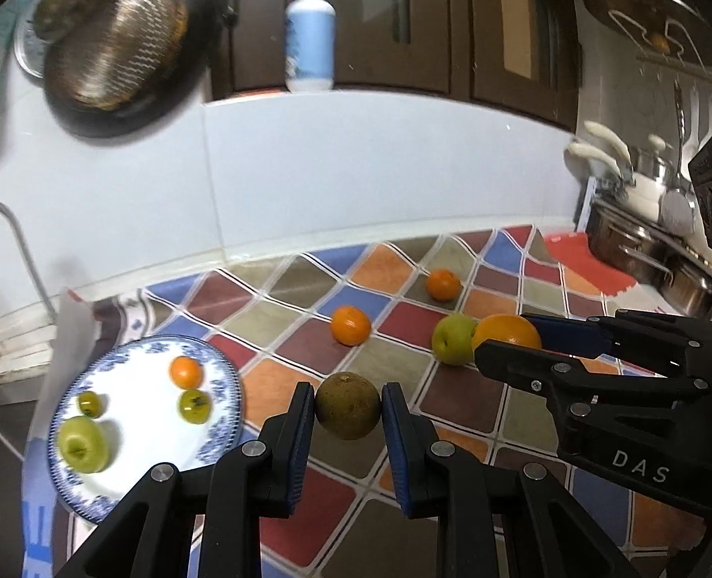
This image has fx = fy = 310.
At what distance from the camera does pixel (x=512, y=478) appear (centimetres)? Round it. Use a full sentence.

The photo places pixel (x=512, y=478) at a depth of 7 centimetres.

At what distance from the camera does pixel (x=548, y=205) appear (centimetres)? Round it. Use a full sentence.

The photo places pixel (x=548, y=205) at a depth of 54 centimetres.

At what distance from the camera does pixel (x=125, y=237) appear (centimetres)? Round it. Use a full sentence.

The photo places pixel (x=125, y=237) at a depth of 31 centimetres.

